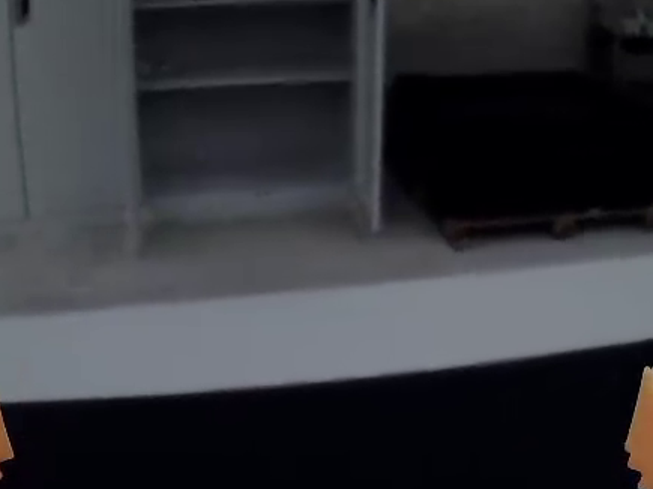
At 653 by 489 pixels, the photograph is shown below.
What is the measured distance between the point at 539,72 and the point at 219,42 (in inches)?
66.36

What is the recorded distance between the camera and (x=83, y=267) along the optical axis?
3.18 metres

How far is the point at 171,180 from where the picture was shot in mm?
4022

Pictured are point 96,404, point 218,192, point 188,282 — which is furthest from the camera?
point 218,192

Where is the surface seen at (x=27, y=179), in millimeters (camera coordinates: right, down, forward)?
(-1334, -295, 3481)

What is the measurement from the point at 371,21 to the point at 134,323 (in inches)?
93.19

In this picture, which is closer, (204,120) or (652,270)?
(652,270)

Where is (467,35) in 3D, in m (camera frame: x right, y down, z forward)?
(0.721, -1.073, 4.074)

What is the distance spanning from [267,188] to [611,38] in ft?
6.25

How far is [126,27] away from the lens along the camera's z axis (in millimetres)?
3214

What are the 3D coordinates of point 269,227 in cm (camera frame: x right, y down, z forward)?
(-24.7, -7.5, 360.0)

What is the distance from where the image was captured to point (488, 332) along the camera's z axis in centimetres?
103.4

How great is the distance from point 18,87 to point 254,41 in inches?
45.11

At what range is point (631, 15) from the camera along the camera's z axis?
3894 mm

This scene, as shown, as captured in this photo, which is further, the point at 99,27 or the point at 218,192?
the point at 218,192

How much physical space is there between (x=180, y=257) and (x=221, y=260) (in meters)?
0.17

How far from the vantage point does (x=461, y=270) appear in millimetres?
3109

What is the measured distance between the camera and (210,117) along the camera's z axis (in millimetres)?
3944

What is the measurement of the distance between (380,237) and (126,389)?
2.58 m

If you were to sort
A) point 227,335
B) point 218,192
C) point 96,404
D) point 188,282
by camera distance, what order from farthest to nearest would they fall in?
point 218,192, point 188,282, point 227,335, point 96,404

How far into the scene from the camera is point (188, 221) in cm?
369.4

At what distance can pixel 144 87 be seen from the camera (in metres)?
3.60

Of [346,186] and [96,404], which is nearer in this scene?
[96,404]
